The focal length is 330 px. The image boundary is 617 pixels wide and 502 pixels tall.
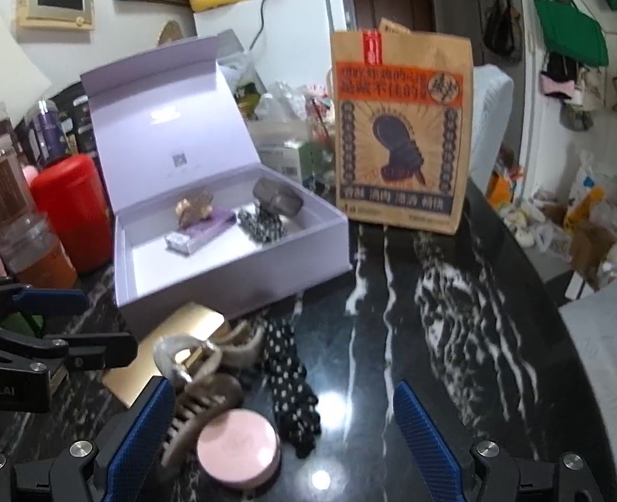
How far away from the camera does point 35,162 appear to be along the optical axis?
357 mm

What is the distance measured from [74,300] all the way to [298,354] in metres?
0.177

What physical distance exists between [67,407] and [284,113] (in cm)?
55.5

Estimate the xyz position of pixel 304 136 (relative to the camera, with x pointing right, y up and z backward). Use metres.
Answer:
(-0.004, 0.185, -0.509)

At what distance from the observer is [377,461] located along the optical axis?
17.1 cm

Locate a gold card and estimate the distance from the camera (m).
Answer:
[146, 362], 0.206 m

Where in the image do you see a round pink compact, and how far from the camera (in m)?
(240, 450), 0.164 m

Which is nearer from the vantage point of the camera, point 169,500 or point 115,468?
point 115,468

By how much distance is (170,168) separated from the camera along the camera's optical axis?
42.8 cm

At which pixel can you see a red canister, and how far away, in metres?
(72, 211), 0.342 metres

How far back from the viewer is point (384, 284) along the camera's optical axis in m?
0.314

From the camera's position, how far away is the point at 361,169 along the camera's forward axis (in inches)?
14.98

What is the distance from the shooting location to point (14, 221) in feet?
0.912

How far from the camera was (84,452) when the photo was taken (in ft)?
0.200

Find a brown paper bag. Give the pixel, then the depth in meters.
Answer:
(401,131), 0.341 meters

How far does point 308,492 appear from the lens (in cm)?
15.8

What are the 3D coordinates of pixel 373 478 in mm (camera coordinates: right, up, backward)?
(42, -135, -162)

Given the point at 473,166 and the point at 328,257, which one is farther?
the point at 473,166

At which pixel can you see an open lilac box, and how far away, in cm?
[237, 266], 27.3 cm

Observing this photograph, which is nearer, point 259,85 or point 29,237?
point 29,237

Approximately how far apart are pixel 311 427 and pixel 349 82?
1.082 feet

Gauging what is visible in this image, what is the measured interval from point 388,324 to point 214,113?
15.52 inches
